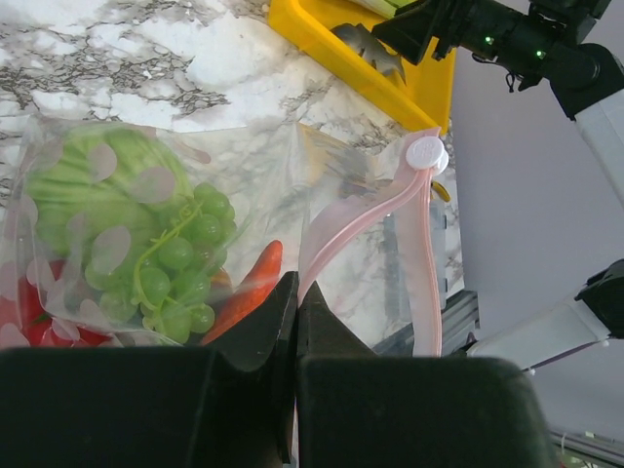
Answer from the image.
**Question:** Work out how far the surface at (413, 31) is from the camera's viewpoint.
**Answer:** 47 cm.

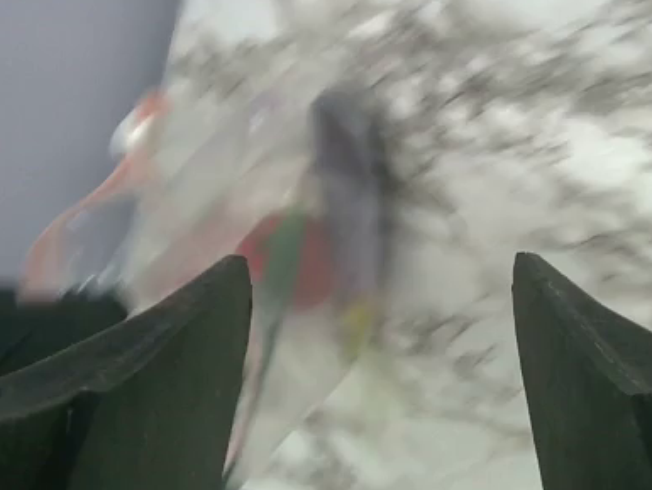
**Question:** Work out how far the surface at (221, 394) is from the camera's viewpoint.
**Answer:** 13 cm.

